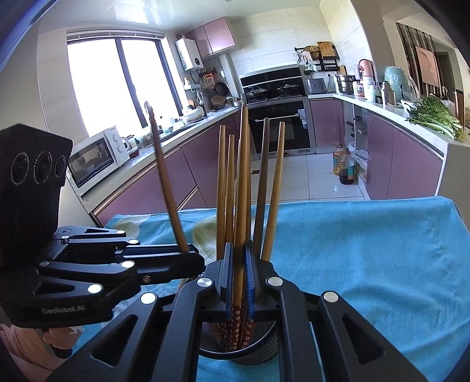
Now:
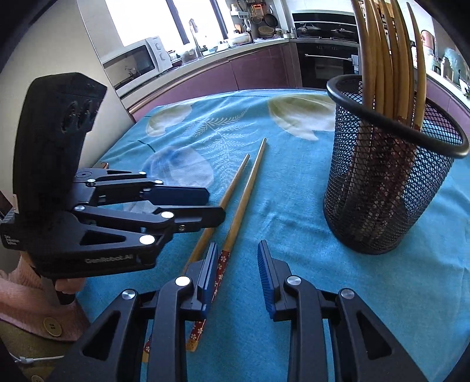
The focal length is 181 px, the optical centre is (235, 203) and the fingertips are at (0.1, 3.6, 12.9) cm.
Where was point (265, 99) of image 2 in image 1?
[191, 226]
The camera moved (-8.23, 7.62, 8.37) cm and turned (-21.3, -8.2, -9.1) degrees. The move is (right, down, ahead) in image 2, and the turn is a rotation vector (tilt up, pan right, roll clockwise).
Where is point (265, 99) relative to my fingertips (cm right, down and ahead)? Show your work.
Match in image 1: (191, 226)
Lens distortion: too large to triangulate
Depth by eye ≈ 26.1 cm
Right of the camera ≈ 4.9 cm
Down from the camera ≈ -17.2 cm
From the fingertips = (right, down, depth) - fingertips = (4.9, -17.2, 26.1) - (0.1, 3.6, 12.9) = (4.8, -20.8, 13.2) cm
Between the fingers? no
